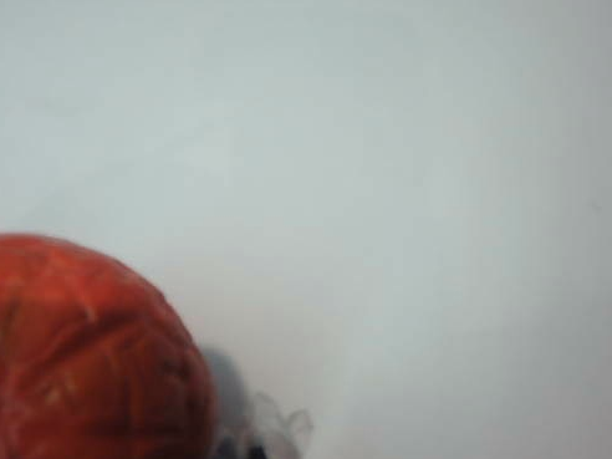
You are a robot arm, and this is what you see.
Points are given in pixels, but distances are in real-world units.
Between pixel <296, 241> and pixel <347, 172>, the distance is 3.3 cm.
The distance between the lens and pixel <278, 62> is 20.7 cm.
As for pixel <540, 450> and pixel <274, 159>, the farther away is pixel <274, 159>.
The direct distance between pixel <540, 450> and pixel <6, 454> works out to 14.1 cm.
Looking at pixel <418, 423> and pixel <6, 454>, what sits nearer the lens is pixel <6, 454>.
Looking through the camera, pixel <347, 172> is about 19.1 cm away.
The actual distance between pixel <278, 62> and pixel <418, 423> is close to 13.2 cm.
